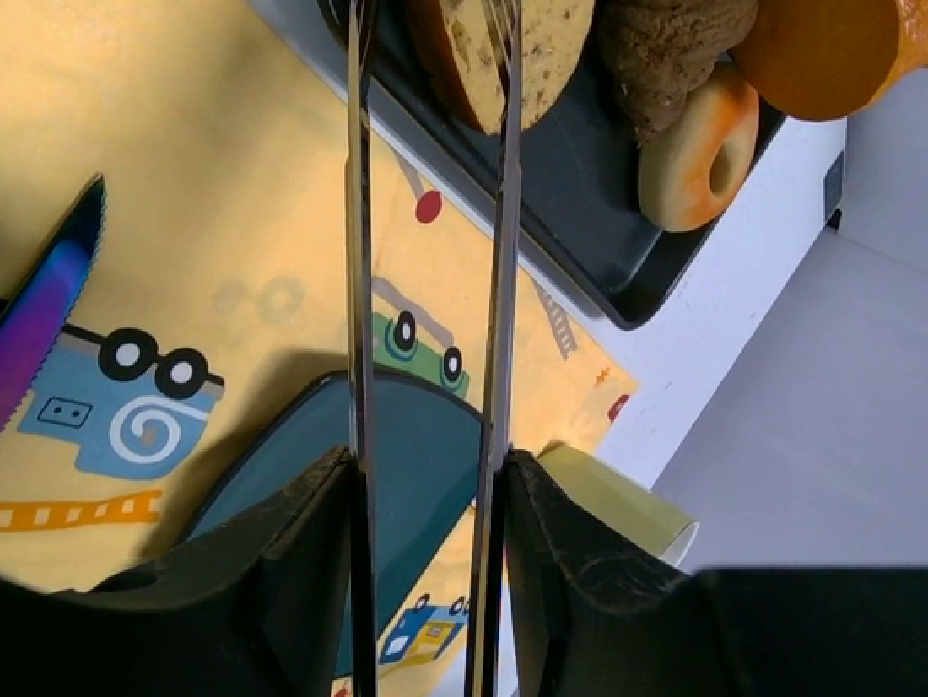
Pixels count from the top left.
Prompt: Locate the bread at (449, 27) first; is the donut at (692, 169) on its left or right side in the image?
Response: Right

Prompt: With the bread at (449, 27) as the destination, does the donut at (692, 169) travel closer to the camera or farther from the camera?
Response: Closer

